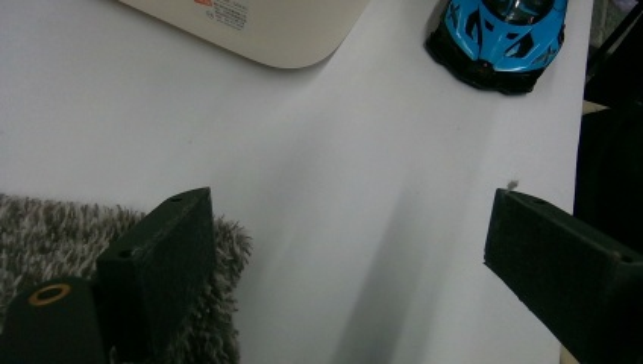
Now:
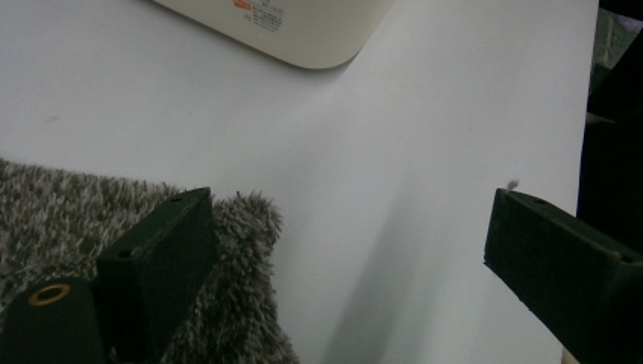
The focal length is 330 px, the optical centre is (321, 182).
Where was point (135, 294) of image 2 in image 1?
on the gripper
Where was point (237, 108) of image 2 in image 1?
[205, 115]
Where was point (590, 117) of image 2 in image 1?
[586, 106]
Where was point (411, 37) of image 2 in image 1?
[396, 29]
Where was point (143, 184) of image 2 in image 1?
[94, 208]
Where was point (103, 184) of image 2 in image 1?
[47, 211]
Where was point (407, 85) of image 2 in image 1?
[391, 83]
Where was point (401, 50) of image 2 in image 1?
[384, 44]
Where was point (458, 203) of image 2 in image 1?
[447, 213]
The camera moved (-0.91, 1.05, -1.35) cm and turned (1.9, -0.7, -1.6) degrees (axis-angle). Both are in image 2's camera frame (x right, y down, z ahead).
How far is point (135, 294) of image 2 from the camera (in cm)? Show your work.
Match in image 1: it moves with the camera, so can't triangulate
Depth by eye ≈ 6.0 cm
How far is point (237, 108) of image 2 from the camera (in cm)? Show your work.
Match in image 1: (205, 115)
Lens distortion: small
Corrected for the turn = (205, 115) rotated by (-1.9, 0.7, 1.6) degrees = (212, 123)
Disparity in x = 212 - 237 = -25 px
Pixels from centre = 212 - 321 = -109 px
Depth = (focal length * move right - pixels from centre * move ahead) / disparity = (330 * (-0.91) - (-109) * (-1.35)) / (-25) = (-300.3 - 147.15) / (-25) = -447.45 / (-25) = 17.9 cm
